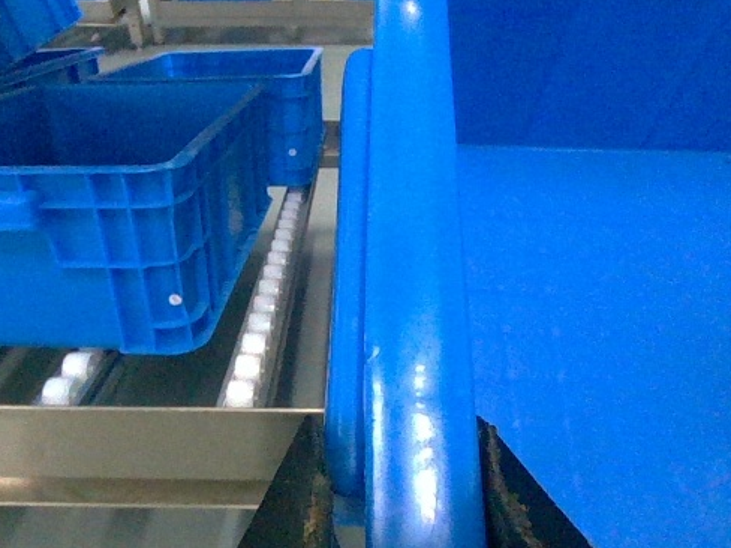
Straight-line distance, the surface at (661, 111) to the surface at (613, 499): 20 centimetres.
The vector from the surface at (402, 331) to the surface at (229, 419) has a length of 38 centimetres.
The surface at (661, 111) is at a depth of 31 centimetres.
The surface at (710, 282) and the surface at (456, 463) are 25 centimetres apart.
